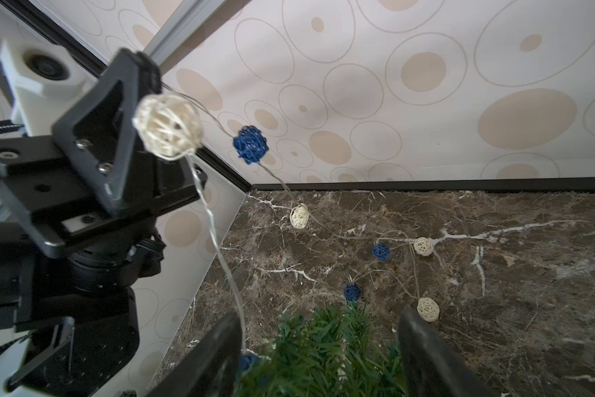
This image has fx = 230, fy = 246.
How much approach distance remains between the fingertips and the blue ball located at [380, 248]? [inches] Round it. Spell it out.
Eleven inches
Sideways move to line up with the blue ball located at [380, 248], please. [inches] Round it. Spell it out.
Right four inches
